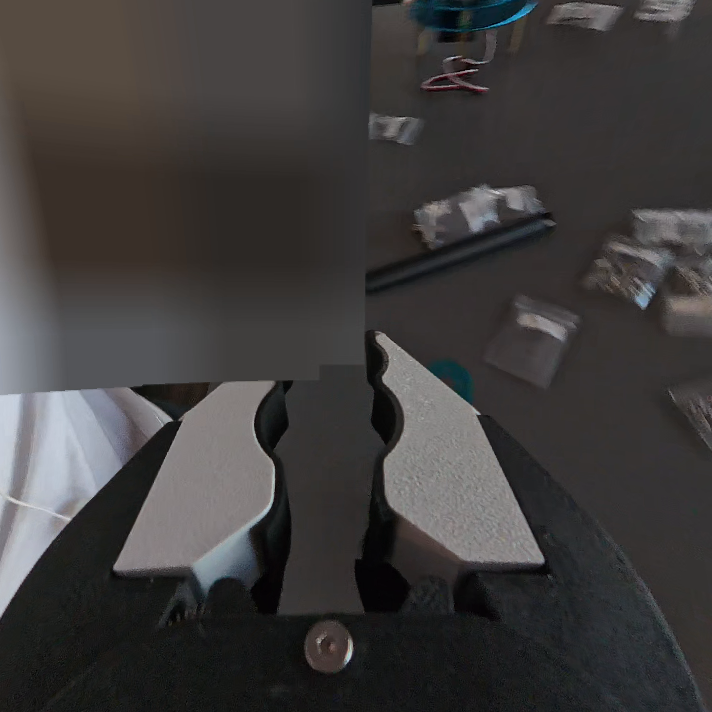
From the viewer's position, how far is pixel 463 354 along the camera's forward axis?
0.903 feet

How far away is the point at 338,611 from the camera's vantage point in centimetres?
20.6

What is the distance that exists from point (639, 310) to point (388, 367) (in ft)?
0.814

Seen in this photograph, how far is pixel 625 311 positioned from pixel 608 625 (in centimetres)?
27.7

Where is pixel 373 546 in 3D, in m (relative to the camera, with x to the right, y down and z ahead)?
(0.009, 0.108, 0.218)

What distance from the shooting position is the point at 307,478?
24.1 cm

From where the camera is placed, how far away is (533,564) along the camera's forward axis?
2.51 inches

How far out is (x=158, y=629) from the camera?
4.9 cm

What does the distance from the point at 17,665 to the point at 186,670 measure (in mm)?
24

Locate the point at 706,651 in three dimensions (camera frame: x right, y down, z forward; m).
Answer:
(0.162, 0.138, 0.186)

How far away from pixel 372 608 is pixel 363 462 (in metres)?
0.078

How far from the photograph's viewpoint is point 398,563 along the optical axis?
7.3cm

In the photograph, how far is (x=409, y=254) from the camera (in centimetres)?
32.6

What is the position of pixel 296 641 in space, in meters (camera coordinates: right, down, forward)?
(-0.008, 0.037, 0.049)

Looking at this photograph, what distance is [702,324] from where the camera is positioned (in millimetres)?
267

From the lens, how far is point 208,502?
0.234 feet

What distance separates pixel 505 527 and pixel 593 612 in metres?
0.016

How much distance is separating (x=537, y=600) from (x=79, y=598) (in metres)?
0.068
